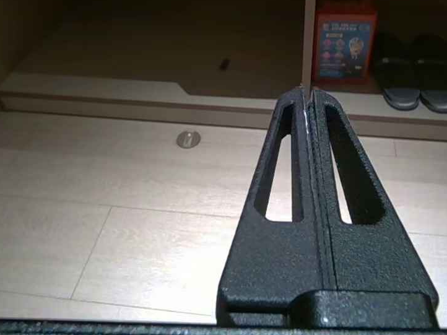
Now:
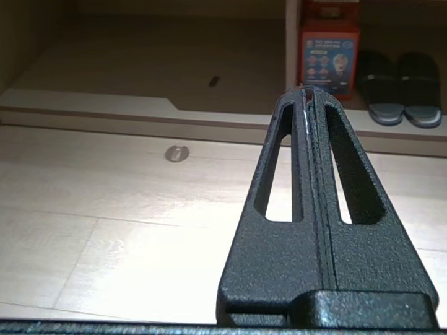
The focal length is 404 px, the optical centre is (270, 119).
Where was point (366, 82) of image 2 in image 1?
[381, 65]
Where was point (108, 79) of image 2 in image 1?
[115, 63]
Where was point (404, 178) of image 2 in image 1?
[421, 163]
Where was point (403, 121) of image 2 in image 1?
[419, 105]
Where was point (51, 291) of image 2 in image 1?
[68, 281]
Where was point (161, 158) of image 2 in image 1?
[173, 144]
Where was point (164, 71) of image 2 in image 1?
[173, 54]
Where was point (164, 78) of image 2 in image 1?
[172, 62]
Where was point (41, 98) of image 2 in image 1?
[46, 83]
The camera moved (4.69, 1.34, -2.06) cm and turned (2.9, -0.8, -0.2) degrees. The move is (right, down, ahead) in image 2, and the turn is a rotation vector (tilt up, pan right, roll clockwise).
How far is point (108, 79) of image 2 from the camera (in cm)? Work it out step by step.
Same point in image 1: (115, 63)
Lens distortion: small
Corrected for the turn = (115, 63) rotated by (-2.9, 0.8, 0.2) degrees = (122, 83)
Parallax in x = 122 − 108 = 14 px
Pixels from centre = 122 − 270 = -148 px
Depth = (focal length × move right − pixels from centre × move ahead) ÷ parallax = (404 × 4.69 − (-148) × (-2.06)) ÷ 14 = (1894.76 − 304.88) ÷ 14 = 1589.88 ÷ 14 = 113.6 cm
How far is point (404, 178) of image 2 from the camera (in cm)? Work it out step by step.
Same point in image 1: (421, 163)
Lens distortion: small
Corrected for the turn = (421, 163) rotated by (-2.9, 0.8, 0.2) degrees = (428, 185)
Parallax in x = 428 − 404 = 24 px
Pixels from centre = 428 − 270 = 158 px
Depth = (focal length × move right − pixels from centre × move ahead) ÷ parallax = (404 × 4.69 − 158 × (-2.06)) ÷ 24 = (1894.76 − (-325.48)) ÷ 24 = 2220.24 ÷ 24 = 92.5 cm
